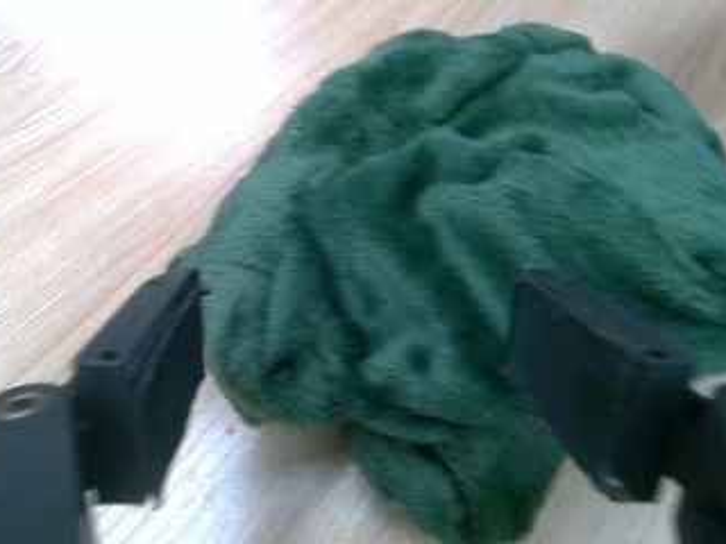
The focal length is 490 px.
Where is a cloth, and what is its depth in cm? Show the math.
Location: (461, 261)
Opposite edges: (253, 420), (703, 122)
Size in pixels = sqrt((703 - 253)^2 + (420 - 122)^2) = 540 px
True size: about 14.5 cm
Distance = focal length * true size / size in pixels = 490 * 14.5 / 540 = 13.2 cm
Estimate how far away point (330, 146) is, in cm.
14.4
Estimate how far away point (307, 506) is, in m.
0.140
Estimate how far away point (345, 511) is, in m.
0.139
